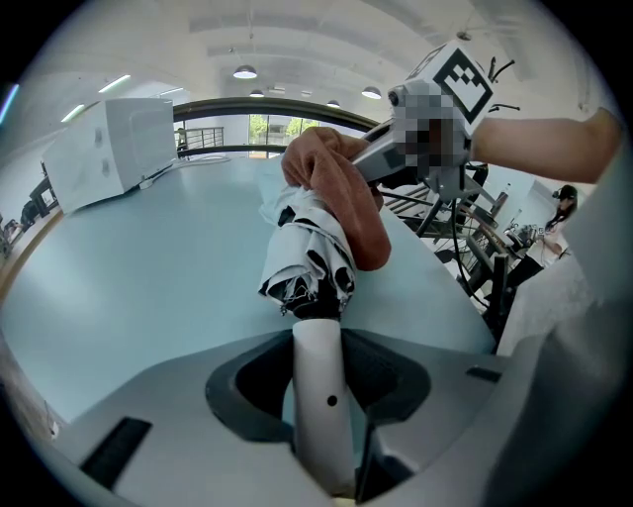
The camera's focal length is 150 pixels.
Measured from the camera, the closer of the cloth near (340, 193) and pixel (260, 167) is the cloth near (340, 193).
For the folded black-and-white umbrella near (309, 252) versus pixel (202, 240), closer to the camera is the folded black-and-white umbrella near (309, 252).
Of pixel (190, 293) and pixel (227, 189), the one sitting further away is pixel (227, 189).
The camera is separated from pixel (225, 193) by 268 mm.
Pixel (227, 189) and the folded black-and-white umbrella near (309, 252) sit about 301 mm from each other.
